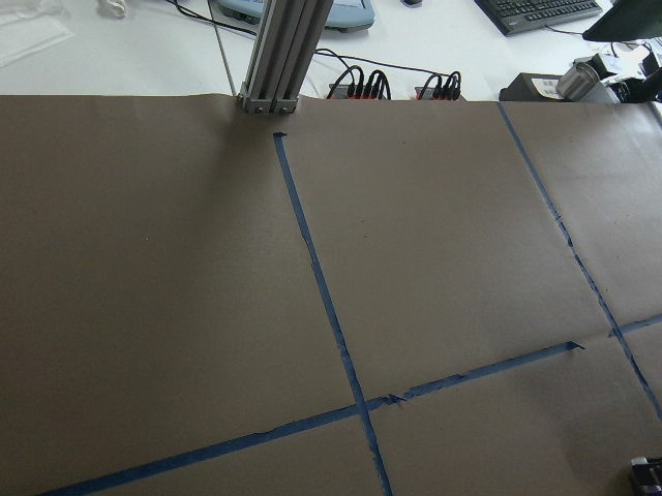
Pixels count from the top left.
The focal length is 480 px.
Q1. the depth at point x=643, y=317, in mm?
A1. about 678 mm

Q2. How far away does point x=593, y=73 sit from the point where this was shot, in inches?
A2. about 35.6 in

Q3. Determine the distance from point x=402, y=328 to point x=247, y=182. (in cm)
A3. about 24.3 cm

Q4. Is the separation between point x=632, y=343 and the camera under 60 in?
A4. yes

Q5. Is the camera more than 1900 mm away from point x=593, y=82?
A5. no

